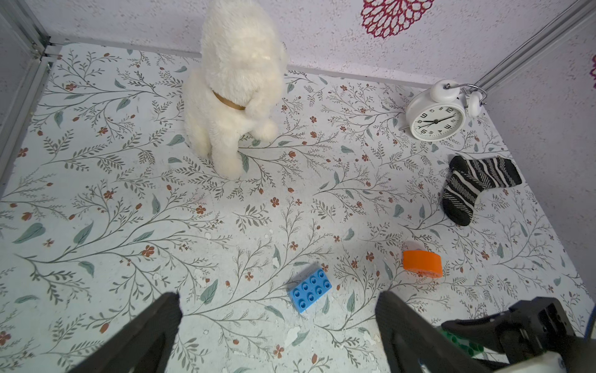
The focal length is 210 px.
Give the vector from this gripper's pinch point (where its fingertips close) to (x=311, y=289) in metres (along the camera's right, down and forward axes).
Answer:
(0.041, 0.097, 0.220)

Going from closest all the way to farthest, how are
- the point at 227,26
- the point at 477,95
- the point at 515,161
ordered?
the point at 227,26 < the point at 477,95 < the point at 515,161

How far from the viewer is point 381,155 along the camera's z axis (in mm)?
471

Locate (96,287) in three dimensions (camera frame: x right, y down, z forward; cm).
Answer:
(-24.6, 12.6, 27.4)

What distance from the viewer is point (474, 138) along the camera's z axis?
569 mm

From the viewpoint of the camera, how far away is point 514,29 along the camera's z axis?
1.746 feet

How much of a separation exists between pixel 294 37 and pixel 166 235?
473 mm

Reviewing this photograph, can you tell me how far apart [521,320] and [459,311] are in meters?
0.237

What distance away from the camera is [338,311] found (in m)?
0.331

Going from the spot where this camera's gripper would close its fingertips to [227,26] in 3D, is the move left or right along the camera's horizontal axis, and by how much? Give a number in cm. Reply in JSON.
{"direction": "left", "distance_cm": 5.8}

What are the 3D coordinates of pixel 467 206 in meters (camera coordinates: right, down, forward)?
(0.412, 0.045, 0.463)

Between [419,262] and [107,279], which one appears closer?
[107,279]

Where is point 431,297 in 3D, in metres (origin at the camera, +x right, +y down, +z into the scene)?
(0.265, 0.189, 0.372)

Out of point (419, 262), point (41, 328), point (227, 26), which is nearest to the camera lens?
point (227, 26)

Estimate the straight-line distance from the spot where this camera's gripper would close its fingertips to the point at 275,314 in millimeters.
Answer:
252

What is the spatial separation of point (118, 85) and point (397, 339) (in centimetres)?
52.3

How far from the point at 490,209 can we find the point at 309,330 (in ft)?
1.642

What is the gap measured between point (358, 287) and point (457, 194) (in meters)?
0.325

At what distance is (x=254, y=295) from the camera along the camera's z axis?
1.028 feet

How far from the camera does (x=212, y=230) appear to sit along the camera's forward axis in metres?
0.333

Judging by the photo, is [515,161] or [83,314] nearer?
[83,314]

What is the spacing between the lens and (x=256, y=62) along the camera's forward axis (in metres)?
0.225

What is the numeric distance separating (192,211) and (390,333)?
31.6 centimetres

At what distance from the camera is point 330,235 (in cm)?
37.4

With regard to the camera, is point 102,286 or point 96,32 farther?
point 96,32

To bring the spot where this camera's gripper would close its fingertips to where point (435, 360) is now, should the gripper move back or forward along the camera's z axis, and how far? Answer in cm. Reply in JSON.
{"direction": "back", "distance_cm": 3.3}

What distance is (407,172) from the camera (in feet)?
1.543
